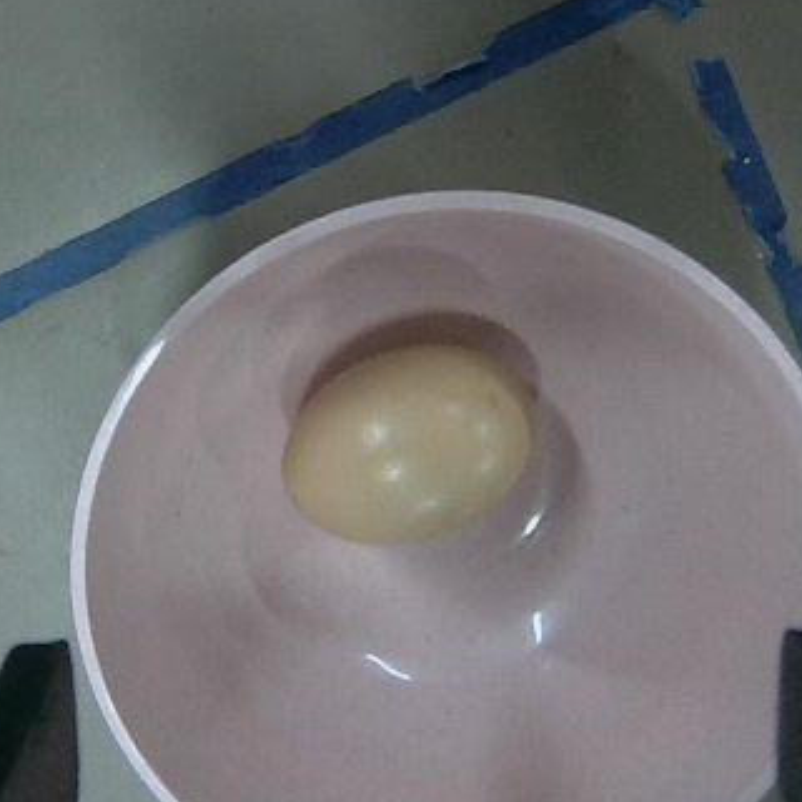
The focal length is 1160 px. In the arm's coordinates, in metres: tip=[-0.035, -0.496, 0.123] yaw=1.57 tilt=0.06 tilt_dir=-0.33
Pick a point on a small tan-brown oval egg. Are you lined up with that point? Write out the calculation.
Small tan-brown oval egg: pixel (412, 442)
Going straight down, the gripper lands at: (394, 457)
Gap right in the image ~ 0.004 m
Gap up in the image ~ 0.003 m
Image right, in the arm's axes = (cos(yaw), sin(yaw)) = (cos(1.57), sin(1.57)) = (0.001, 1.000)
Image up, in the arm's axes = (-sin(yaw), cos(yaw)) = (-1.000, 0.001)
Move = gap right * image right + gap up * image up = 0.004 * (0.001, 1.000) + 0.003 * (-1.000, 0.001) = (-0.003, 0.004) m
Goal = tip + move = (-0.035, -0.496) + (-0.003, 0.004) = (-0.038, -0.492) m
Distance to move = sqrt((-0.003)**2 + 0.004**2) = 0.005 m
Lined up (within 0.02 m)? 0.005 < 0.02, so yes
